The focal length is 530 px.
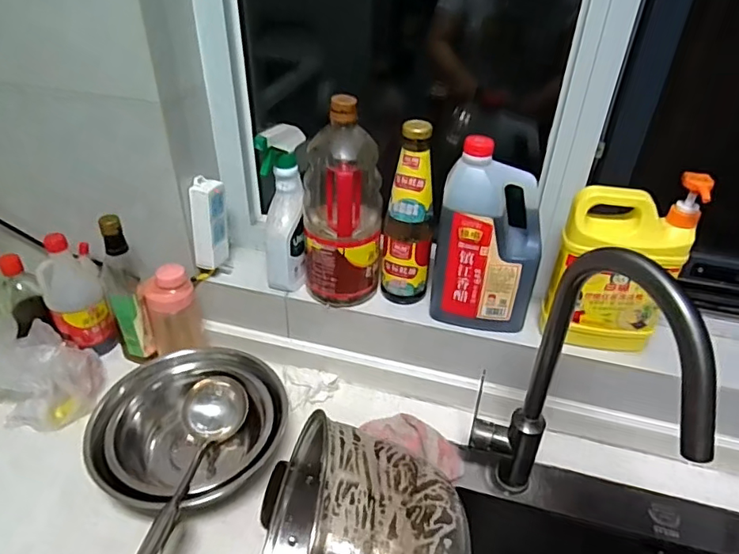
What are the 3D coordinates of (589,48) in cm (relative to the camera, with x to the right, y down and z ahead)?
(25.5, -26.5, 60.9)

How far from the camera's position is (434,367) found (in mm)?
777

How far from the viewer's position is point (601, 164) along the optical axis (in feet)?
2.42

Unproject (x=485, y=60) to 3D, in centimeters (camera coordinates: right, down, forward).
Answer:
(31.0, -57.9, 140.6)

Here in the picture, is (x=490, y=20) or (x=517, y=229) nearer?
(x=517, y=229)

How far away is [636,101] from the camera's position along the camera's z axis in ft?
2.26

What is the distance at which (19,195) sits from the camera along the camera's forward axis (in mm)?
843

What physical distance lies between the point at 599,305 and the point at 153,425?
62.6 centimetres

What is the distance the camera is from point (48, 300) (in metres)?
0.79

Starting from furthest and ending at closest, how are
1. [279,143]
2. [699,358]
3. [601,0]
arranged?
[279,143], [601,0], [699,358]

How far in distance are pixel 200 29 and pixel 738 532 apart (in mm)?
1038

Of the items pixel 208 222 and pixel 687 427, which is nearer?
pixel 687 427

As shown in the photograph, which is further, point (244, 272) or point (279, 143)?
point (244, 272)

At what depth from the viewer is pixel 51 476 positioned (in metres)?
0.69

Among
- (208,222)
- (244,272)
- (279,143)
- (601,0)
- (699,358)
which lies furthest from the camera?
(244,272)

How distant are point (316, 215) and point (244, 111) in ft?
0.69

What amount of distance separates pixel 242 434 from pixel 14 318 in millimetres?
400

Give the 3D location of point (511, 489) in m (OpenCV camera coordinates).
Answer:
(0.190, 0.284, 0.701)

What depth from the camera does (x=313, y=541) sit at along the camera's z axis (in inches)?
15.38

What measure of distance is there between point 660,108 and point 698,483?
50.6 centimetres

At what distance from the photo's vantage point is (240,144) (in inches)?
31.53

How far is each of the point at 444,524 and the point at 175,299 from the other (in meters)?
0.48

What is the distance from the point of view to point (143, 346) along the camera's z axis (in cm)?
80.8
